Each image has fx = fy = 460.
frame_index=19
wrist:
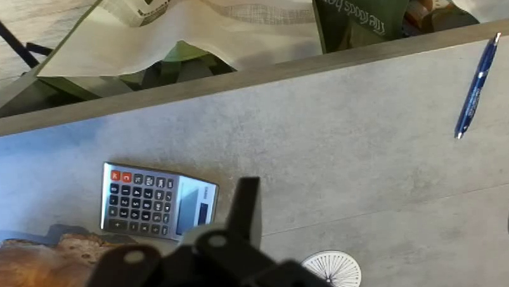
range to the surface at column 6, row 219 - 0.64m
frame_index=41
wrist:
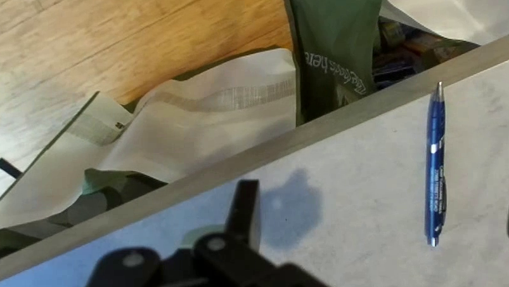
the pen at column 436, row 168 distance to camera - 0.38m
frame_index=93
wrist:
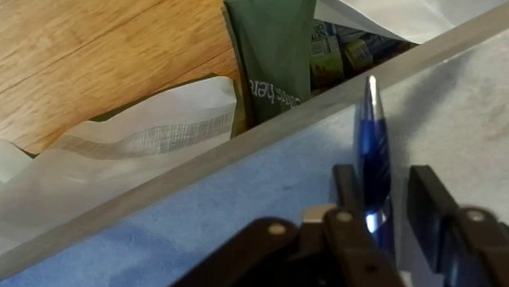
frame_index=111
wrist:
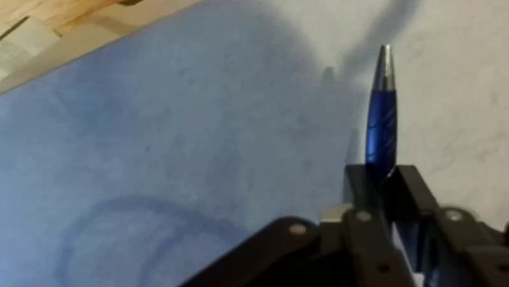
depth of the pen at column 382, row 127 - 0.17m
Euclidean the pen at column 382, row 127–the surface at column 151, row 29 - 0.12m
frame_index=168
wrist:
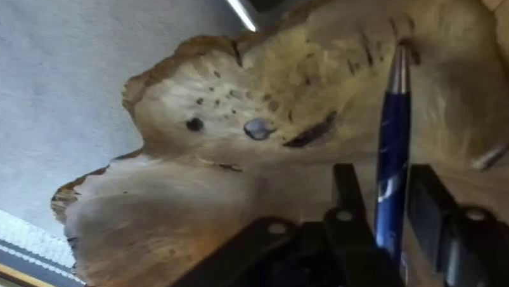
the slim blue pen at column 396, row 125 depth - 0.15m
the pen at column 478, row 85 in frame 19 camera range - 0.58m
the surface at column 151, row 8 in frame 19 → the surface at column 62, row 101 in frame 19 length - 0.50m
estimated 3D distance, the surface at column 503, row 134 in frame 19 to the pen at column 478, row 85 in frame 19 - 0.09m
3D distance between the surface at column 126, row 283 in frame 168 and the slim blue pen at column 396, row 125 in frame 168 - 0.16m
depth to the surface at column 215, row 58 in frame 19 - 0.80m
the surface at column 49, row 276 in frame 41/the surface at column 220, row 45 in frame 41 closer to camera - the surface at column 49, row 276 in frame 41
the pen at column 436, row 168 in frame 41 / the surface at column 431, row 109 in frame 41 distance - 0.05m
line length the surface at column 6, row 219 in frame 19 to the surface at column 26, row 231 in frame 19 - 0.03m
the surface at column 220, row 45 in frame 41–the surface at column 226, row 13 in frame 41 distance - 0.08m
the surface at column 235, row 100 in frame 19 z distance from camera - 0.59m
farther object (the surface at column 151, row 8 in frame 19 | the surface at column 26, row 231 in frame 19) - the surface at column 151, row 8 in frame 19
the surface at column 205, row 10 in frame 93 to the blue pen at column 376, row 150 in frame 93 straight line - 0.83m
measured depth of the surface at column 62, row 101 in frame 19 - 0.82m
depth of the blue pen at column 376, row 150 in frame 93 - 0.17m
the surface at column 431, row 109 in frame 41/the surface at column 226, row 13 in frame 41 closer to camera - the surface at column 431, row 109 in frame 41
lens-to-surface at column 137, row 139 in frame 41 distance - 0.80m
